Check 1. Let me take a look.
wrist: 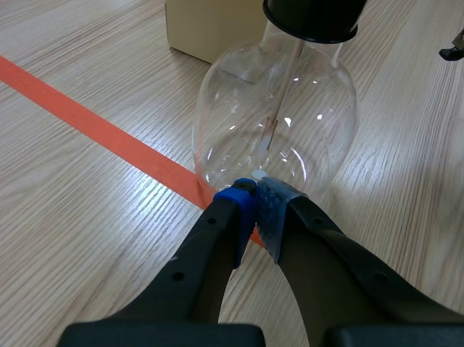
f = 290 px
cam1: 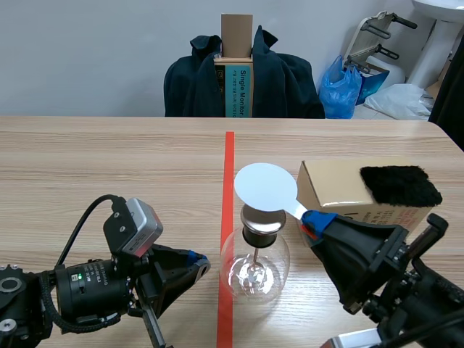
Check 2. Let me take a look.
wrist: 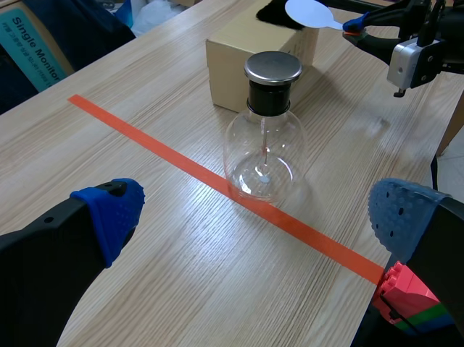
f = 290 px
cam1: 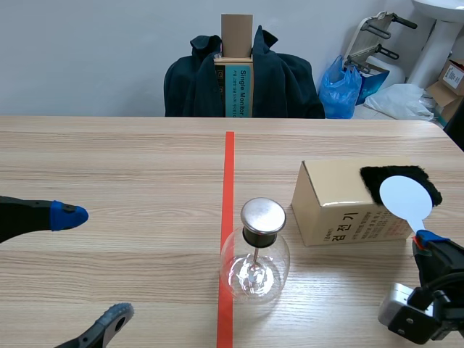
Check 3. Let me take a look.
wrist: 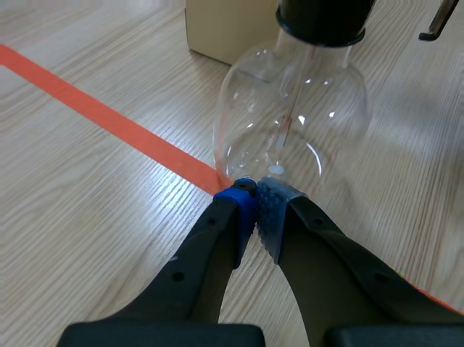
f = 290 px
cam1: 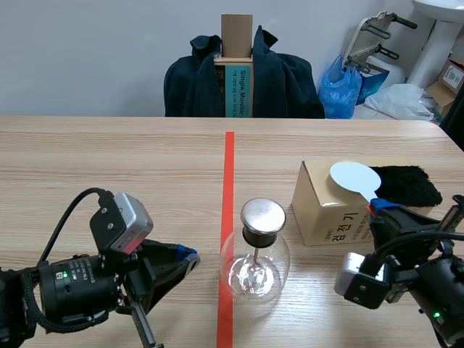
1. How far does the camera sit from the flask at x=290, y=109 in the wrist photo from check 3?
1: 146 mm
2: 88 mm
1
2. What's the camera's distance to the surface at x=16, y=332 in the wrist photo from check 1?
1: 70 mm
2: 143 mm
2
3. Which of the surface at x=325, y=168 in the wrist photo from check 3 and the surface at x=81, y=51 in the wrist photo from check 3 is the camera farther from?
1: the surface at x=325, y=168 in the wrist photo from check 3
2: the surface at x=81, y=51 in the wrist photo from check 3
2
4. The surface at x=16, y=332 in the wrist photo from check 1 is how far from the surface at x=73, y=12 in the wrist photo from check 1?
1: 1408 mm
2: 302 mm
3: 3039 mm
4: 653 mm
2
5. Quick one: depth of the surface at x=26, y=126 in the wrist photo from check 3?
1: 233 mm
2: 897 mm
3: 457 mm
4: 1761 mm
1
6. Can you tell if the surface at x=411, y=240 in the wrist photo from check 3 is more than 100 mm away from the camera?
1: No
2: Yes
2
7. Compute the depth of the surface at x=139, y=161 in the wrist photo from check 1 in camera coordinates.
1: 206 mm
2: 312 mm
1
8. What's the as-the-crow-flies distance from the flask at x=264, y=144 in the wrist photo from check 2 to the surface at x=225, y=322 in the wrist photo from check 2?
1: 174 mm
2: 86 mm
1
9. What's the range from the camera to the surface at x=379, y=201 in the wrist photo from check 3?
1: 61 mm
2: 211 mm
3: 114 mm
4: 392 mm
2
